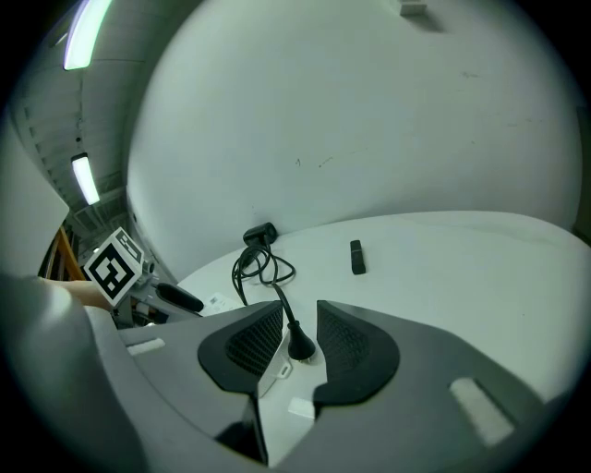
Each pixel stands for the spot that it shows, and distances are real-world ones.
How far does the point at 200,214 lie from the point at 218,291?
53.9cm

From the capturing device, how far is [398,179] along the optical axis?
1.002ft

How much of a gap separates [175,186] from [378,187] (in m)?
1.034

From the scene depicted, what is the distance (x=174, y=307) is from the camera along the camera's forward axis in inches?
6.28

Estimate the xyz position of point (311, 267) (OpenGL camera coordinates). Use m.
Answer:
(0.029, -0.069, -0.277)

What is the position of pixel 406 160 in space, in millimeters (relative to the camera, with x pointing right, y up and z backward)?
(278, 185, -275)

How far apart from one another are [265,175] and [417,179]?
1.494ft

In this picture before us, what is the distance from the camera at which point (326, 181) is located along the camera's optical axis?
384 millimetres

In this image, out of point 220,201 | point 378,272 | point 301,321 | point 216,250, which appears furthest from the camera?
point 216,250

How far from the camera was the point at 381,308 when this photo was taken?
140 mm

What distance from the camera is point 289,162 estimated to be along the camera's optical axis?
0.394 meters

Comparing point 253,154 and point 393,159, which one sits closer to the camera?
point 393,159

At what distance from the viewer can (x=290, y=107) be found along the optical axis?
31.3 cm

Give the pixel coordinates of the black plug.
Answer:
[299,344]

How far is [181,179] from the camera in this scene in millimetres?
624

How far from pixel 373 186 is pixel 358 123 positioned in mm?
169

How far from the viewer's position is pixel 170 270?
67.66 inches

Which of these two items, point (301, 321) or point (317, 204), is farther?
point (317, 204)
